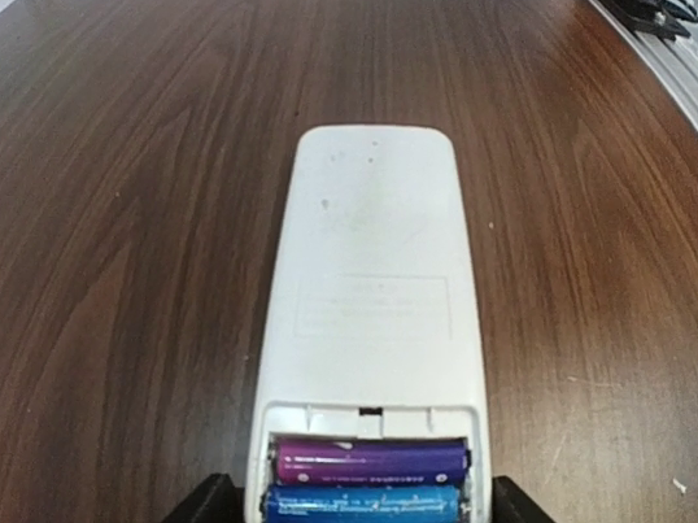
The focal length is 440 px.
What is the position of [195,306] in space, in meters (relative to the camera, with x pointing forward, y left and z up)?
(0.129, 0.048, -0.014)

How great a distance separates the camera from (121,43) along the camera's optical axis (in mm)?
253

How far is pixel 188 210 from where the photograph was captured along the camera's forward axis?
15.3 centimetres

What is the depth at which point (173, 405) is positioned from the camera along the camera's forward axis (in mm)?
110

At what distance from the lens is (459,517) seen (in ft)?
0.260

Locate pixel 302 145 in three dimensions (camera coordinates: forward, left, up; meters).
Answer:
(0.143, 0.015, 0.039)

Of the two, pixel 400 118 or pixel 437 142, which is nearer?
pixel 437 142

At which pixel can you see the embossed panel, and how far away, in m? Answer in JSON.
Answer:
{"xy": [373, 309], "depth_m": 0.104}

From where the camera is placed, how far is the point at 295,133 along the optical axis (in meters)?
0.176

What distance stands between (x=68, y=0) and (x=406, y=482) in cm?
54.6

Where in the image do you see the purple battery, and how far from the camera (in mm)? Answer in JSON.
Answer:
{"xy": [369, 460], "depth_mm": 84}

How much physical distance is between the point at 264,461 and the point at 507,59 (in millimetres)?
230

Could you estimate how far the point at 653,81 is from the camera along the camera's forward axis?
214 millimetres

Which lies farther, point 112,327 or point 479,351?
point 112,327

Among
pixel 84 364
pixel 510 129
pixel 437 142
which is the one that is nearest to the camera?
pixel 84 364

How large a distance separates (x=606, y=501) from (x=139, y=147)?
0.218 metres

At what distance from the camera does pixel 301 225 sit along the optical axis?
12.1cm

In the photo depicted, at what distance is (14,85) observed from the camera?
242 millimetres

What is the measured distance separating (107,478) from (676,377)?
17.2cm

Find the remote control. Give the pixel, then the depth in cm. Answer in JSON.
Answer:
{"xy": [370, 209], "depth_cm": 12.3}
